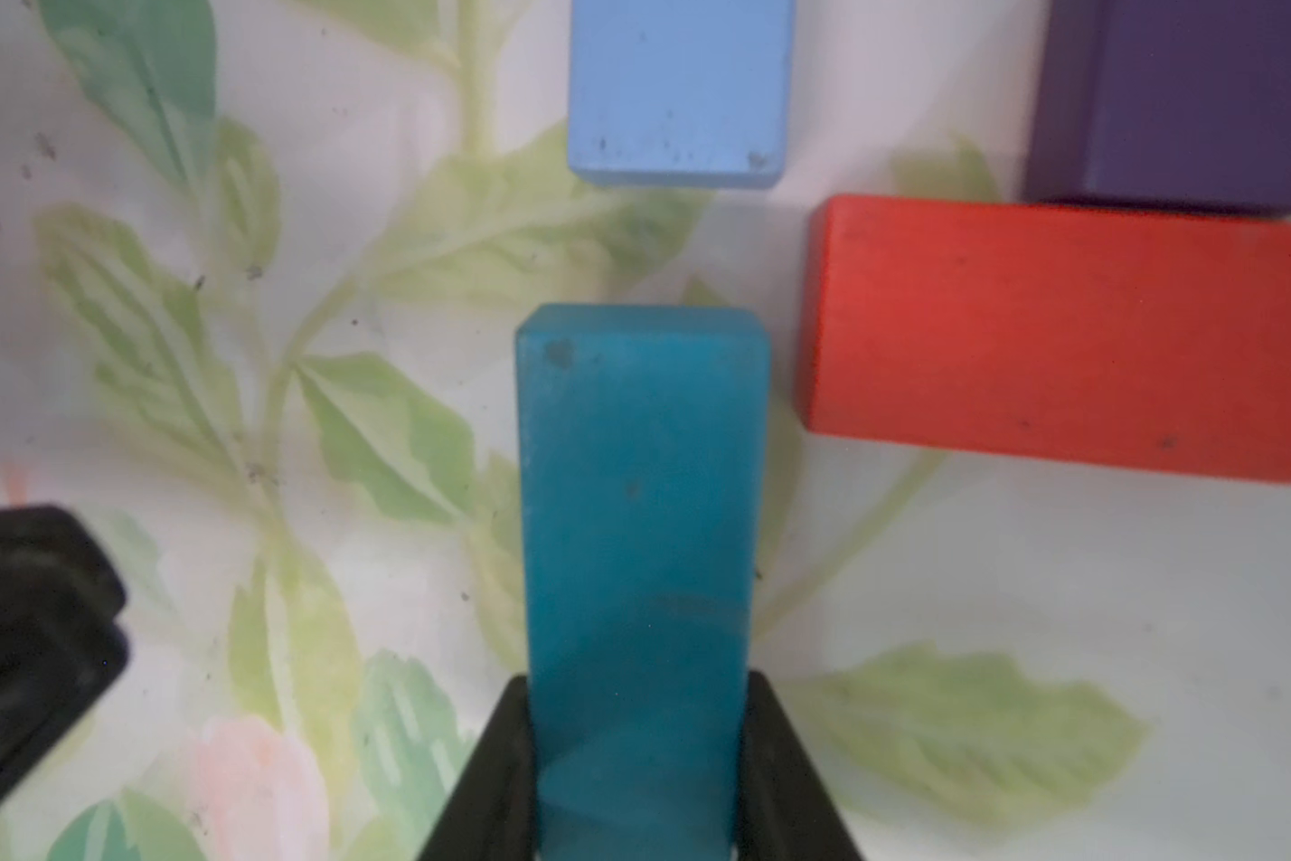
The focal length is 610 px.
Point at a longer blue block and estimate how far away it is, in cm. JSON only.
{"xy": [682, 511], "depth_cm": 7.3}
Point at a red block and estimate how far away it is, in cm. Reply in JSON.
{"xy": [1061, 334], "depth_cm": 7.5}
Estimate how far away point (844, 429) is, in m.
0.080
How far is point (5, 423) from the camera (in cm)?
11.5
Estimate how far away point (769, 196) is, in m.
0.091
